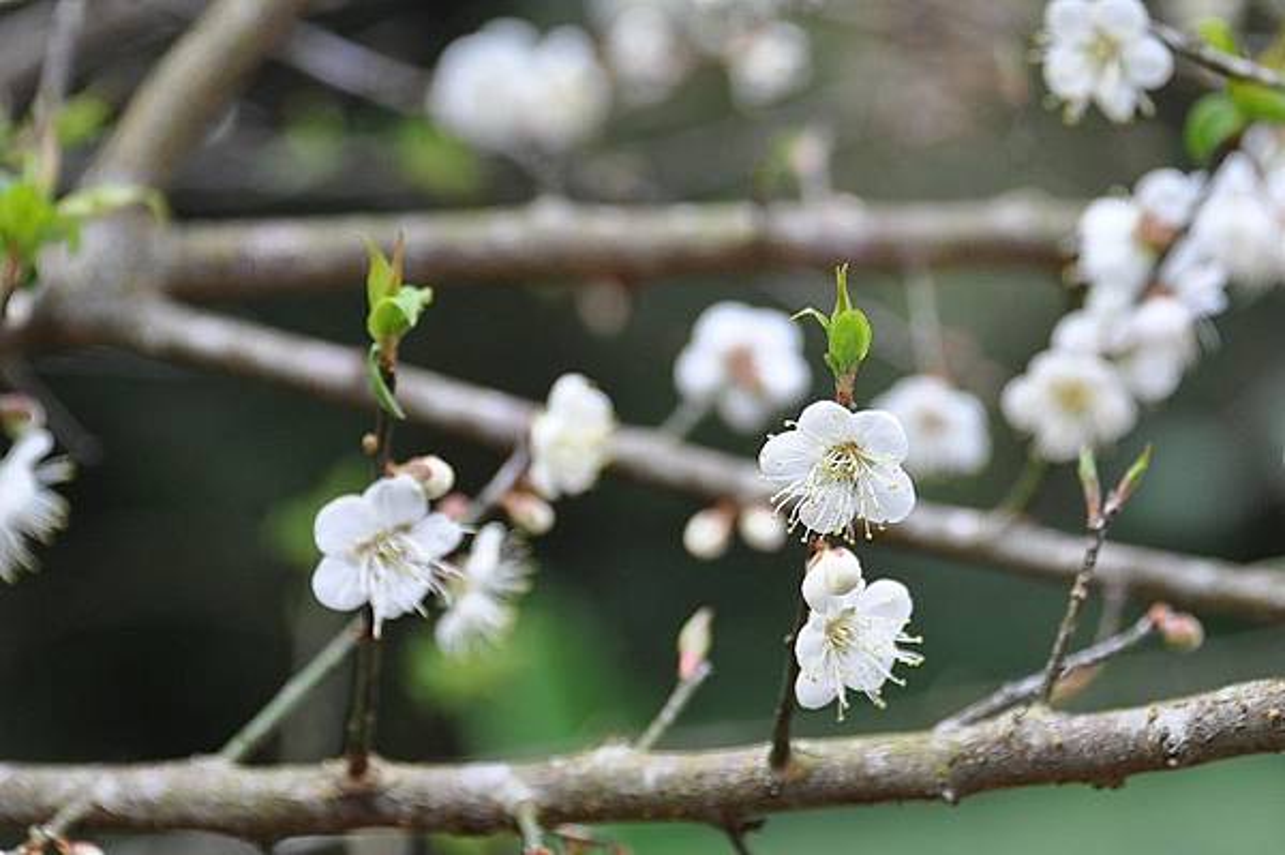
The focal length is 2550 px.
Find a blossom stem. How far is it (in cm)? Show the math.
Position in the image: (1037, 680)
Endpoints: (939, 729), (1155, 624)
Size in the image = sqrt((1155 - 939)^2 + (729 - 624)^2) = 240 px
Real size ≈ 3.5 cm
Distance = focal length * real size / size in the image = 2550 * 3.5 / 240 = 37.2 cm
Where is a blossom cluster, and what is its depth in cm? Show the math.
Position in the image: (1153, 294)
Endpoints: (1037, 453), (1277, 136)
Size in the image = sqrt((1277 - 1037)^2 + (453 - 136)^2) = 398 px
Real size ≈ 7.5 cm
Distance = focal length * real size / size in the image = 2550 * 7.5 / 398 = 48.1 cm
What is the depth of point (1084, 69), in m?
0.45
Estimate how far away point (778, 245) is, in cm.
59.5
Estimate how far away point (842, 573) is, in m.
0.34
